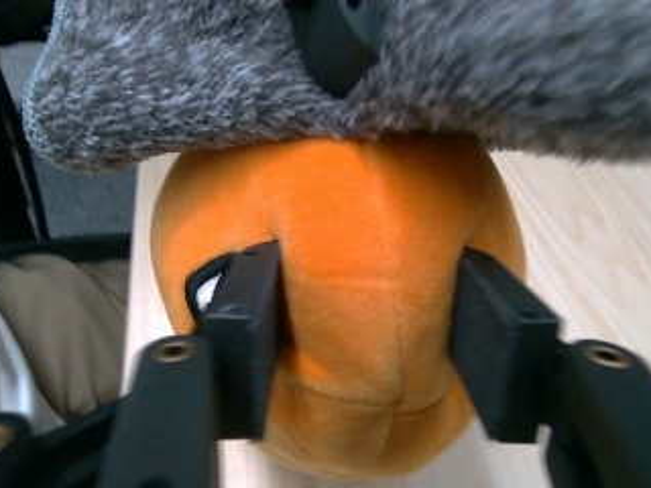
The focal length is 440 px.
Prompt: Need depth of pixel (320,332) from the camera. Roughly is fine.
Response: 8 centimeters

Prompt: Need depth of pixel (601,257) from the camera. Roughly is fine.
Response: 24 centimeters

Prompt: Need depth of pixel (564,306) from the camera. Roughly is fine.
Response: 22 centimeters

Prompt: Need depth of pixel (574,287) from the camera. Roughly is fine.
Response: 23 centimeters

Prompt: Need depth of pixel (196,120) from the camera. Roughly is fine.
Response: 10 centimeters

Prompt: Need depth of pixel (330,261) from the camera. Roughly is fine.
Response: 8 centimeters

